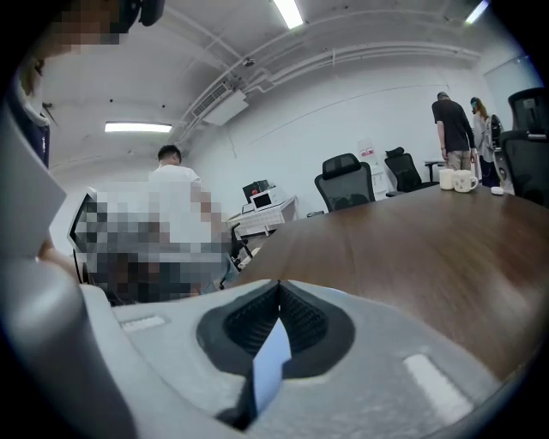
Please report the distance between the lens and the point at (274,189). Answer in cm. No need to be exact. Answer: Around 206 centimetres.
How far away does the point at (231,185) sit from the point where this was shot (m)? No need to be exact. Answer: It's 3.65 metres away.
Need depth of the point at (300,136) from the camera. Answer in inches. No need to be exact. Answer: It's 104 inches away.
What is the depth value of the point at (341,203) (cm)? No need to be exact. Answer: I'd say 121 centimetres.
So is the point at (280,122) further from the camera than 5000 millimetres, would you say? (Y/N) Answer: N
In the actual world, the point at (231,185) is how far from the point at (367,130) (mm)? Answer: Just about 3695 millimetres.
